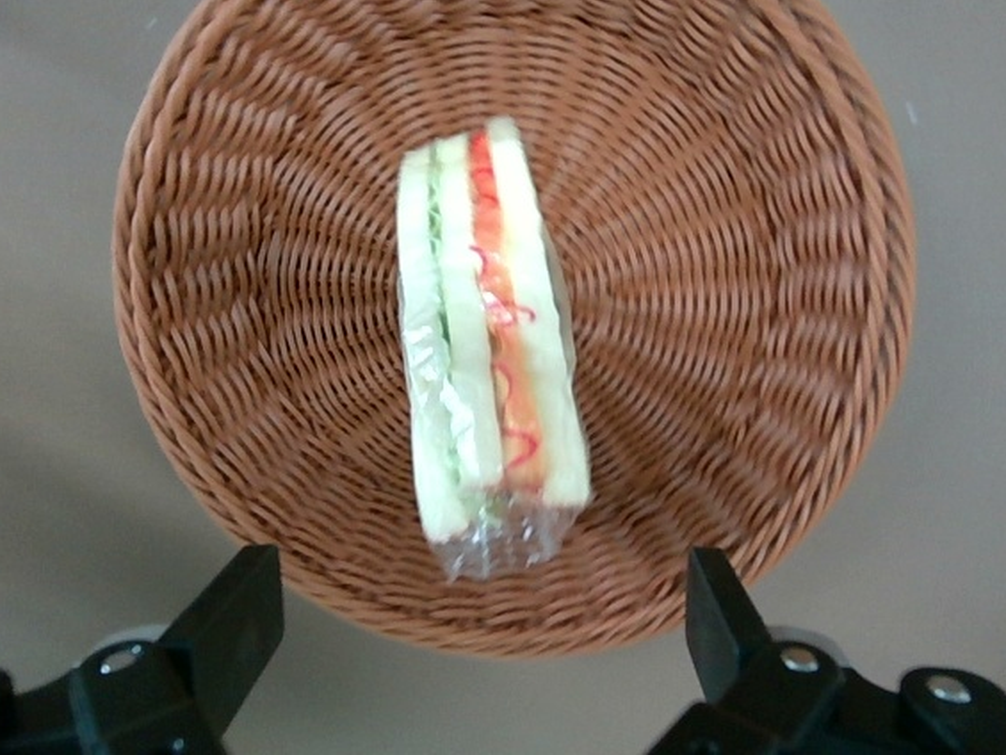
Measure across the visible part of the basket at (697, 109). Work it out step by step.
Physical span ≈ 29.2 cm
Edge pixels: (114, 278), (912, 278)
Span in pixels = 912 - 114 = 798 px
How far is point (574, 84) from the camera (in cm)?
28.4
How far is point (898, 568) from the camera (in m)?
0.331
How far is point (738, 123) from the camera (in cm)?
27.9
